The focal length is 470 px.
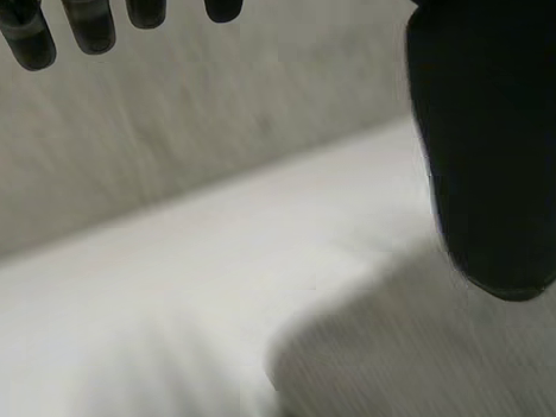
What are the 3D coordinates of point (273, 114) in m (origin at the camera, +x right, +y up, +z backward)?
(-0.008, 0.152, -0.754)

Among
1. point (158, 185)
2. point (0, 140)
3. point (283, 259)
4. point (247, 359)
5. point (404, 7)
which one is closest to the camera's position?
point (247, 359)

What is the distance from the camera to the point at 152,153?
0.678 metres

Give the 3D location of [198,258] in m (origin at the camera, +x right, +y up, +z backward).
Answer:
(-0.090, -0.056, -0.522)

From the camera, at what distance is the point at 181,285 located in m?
0.472

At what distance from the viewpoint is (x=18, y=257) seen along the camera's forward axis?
0.622 metres

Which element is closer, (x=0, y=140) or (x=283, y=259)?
(x=283, y=259)

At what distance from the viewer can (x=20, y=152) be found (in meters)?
0.594

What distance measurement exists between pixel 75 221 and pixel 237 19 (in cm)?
38.1

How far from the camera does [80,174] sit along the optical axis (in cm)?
63.6

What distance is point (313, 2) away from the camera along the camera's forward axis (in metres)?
0.740

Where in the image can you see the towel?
[454,385]

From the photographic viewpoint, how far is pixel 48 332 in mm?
435

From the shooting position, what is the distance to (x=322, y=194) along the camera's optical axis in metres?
0.631

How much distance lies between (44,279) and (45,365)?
0.185 metres

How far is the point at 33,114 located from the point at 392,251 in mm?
482

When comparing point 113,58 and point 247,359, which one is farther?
point 113,58

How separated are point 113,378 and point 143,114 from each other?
410 millimetres
